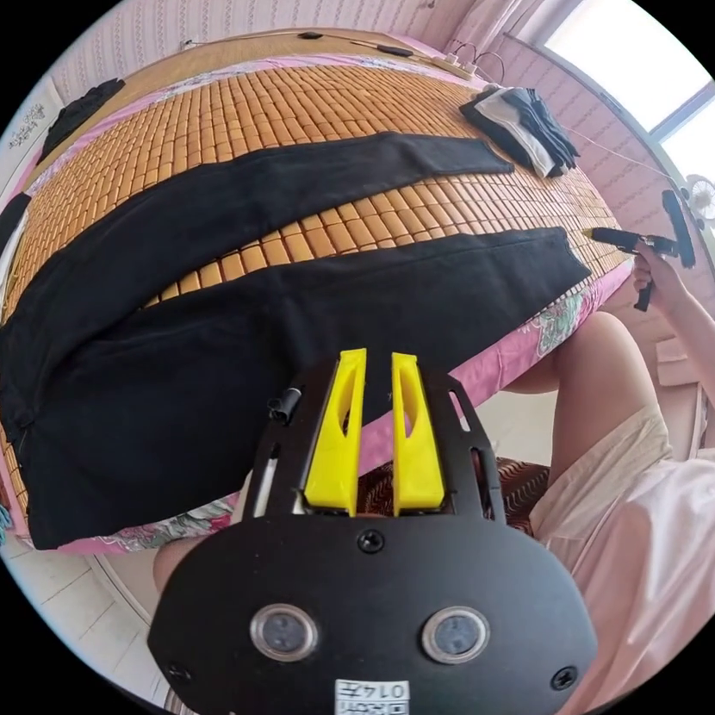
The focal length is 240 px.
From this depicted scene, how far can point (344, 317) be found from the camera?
241 mm

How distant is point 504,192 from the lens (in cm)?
34.9

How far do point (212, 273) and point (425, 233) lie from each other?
26.6 cm

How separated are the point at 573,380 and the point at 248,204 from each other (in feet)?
1.92

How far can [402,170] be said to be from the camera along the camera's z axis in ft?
0.99

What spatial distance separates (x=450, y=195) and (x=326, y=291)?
0.27 meters

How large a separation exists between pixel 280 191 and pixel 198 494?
13.99 inches

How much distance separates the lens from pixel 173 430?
0.19 meters

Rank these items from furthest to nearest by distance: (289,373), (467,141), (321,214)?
(467,141), (321,214), (289,373)

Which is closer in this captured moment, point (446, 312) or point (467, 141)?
point (446, 312)

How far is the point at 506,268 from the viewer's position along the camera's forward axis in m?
0.29

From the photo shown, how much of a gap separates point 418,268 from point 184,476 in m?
0.34

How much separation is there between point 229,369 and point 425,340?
19.9cm

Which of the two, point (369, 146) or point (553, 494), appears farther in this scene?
point (369, 146)

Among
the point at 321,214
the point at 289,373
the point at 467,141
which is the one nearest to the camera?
the point at 289,373

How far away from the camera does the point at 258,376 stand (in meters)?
0.22

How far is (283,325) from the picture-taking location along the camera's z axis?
0.748 feet

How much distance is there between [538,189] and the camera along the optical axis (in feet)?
1.28

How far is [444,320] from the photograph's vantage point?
0.26m

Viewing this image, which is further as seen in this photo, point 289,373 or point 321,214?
point 321,214

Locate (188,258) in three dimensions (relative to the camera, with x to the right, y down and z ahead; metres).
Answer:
(-0.191, -0.108, 0.221)

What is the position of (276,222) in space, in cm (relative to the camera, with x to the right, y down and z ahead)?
(-9.8, -15.6, 25.1)

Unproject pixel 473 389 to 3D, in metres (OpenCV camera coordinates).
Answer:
(0.142, 0.041, 0.276)
